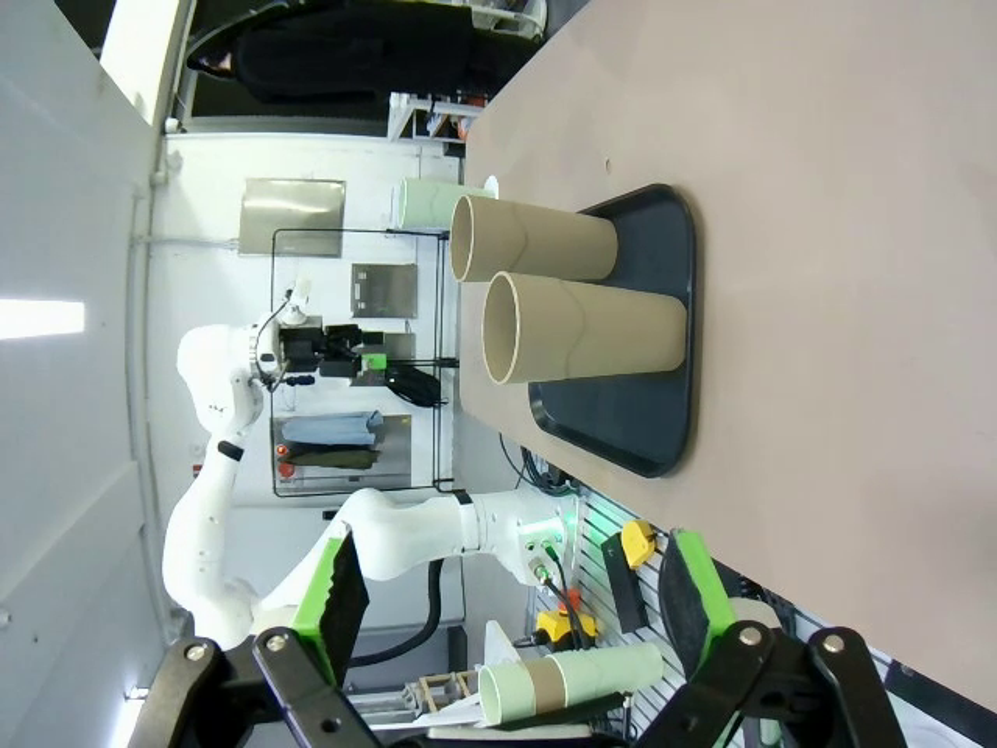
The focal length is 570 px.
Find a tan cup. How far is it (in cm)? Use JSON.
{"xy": [549, 328], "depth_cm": 39.7}
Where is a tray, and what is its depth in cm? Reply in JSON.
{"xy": [631, 419], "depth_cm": 54.3}
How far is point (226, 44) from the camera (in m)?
1.870
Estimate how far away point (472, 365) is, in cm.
107.2
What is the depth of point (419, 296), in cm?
416.4
